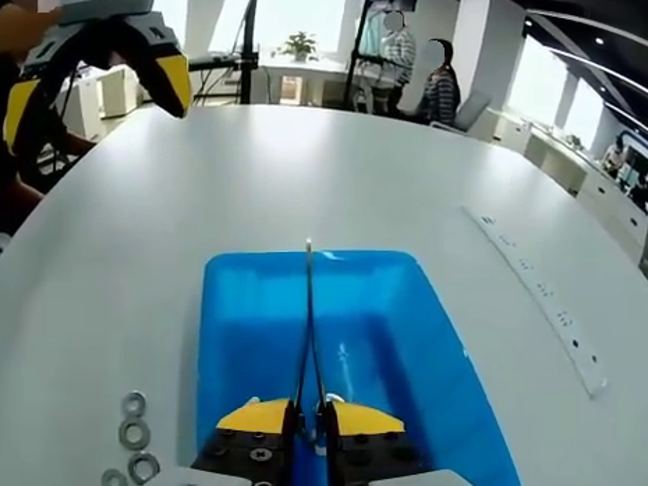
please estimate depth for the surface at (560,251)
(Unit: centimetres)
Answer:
34.4 centimetres
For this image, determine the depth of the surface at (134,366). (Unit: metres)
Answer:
0.138 metres
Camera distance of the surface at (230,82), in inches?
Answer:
132.9 inches
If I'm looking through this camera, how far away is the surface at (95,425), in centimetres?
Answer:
10.1 centimetres
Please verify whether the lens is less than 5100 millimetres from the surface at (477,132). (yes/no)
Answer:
Yes
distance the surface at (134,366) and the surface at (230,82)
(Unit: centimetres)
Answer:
408.3 centimetres
